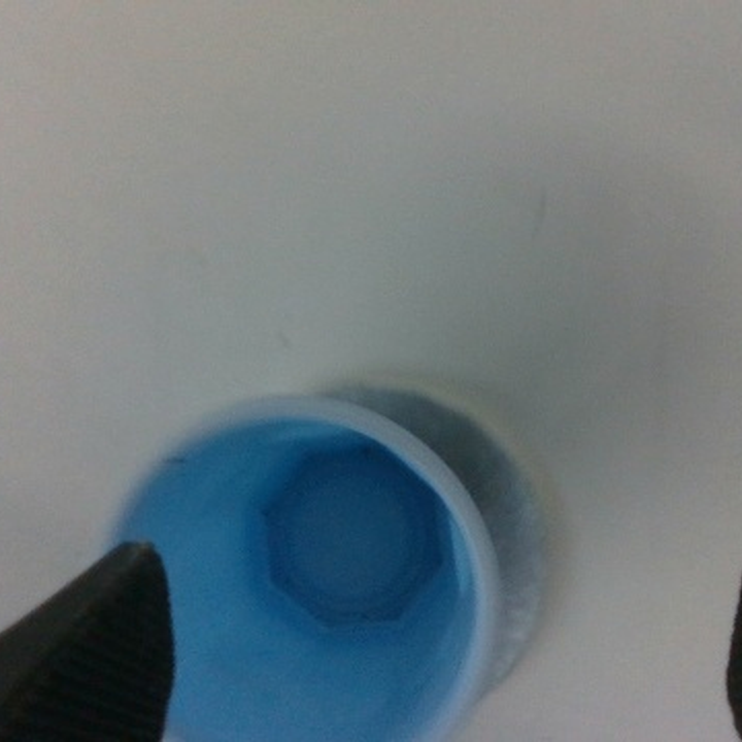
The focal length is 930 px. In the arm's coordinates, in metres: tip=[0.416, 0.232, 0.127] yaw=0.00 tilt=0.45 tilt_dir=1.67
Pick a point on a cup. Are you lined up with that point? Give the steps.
Cup: at (306, 514)
Spot straight below the gripper: (445, 548)
Gap right in the image: about -0.035 m
Gap up in the image: about 0.008 m
Image right, in the arm's axes = (cos(yaw), sin(yaw)) = (cos(0.00), sin(0.00)) = (1.000, 0.000)
Image up, in the arm's axes = (-sin(yaw), cos(yaw)) = (0.000, 1.000)
Move = gap right * image right + gap up * image up = -0.035 * (1.000, 0.000) + 0.008 * (0.000, 1.000) = (-0.035, 0.008) m
Goal = tip + move = (0.416, 0.232) + (-0.035, 0.008) = (0.381, 0.240) m
Distance to move = sqrt((-0.035)^2 + 0.008^2) = 0.036 m
Lined up (within 0.02 m)? 0.036 >= 0.02, so no
